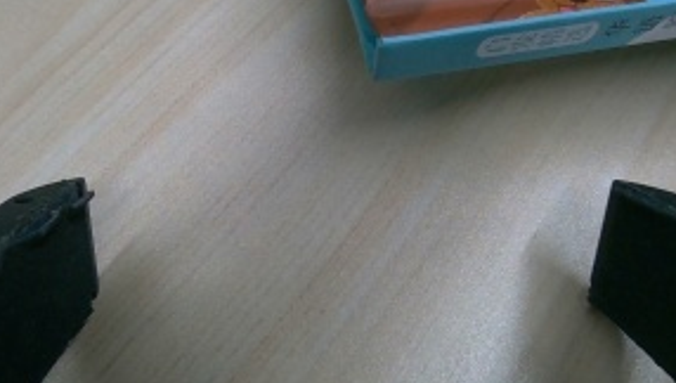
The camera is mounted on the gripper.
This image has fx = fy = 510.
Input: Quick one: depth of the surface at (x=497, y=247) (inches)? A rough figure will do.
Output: Maybe 4 inches.
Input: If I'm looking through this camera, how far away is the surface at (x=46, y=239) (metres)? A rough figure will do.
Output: About 0.07 metres from the camera.
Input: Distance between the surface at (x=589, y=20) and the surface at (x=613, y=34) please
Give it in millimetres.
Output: Roughly 8 millimetres.
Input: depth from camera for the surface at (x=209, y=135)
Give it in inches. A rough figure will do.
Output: The surface at (x=209, y=135) sits about 4 inches away.
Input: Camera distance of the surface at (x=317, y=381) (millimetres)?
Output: 92 millimetres.
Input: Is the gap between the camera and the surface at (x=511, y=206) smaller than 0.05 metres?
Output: nope
